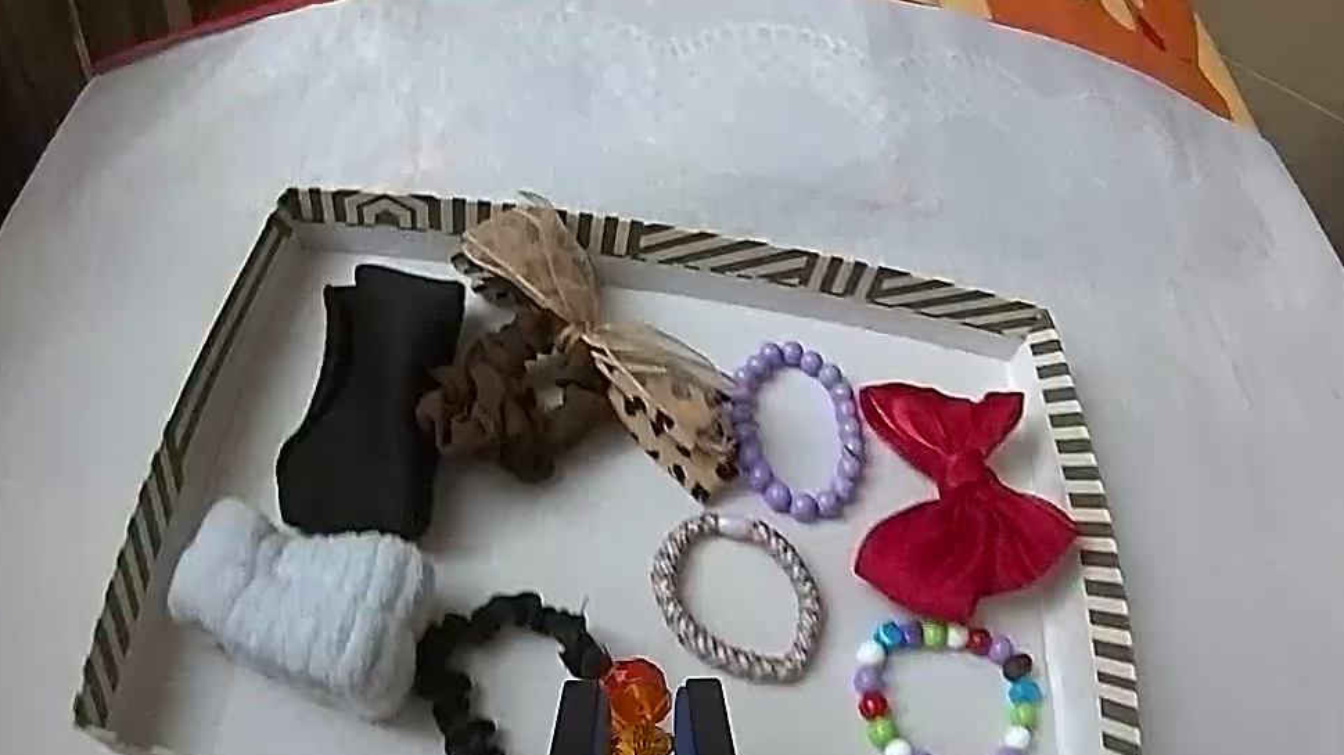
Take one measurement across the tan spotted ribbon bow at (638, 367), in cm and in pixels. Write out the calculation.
True size ≈ 12.8 cm
Endpoints: (489, 219), (734, 463)
Apparent size = sqrt((734 - 489)^2 + (463 - 219)^2) = 346 px
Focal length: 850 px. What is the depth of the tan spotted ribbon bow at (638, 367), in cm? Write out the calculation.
Distance = focal length * true size / apparent size = 850 * 12.8 / 346 = 31.4 cm
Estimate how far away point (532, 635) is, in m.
0.271
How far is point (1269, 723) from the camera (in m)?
0.292
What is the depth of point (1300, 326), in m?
0.428
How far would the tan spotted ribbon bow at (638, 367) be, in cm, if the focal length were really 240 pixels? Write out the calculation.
Distance = focal length * true size / apparent size = 240 * 12.8 / 346 = 8.9 cm
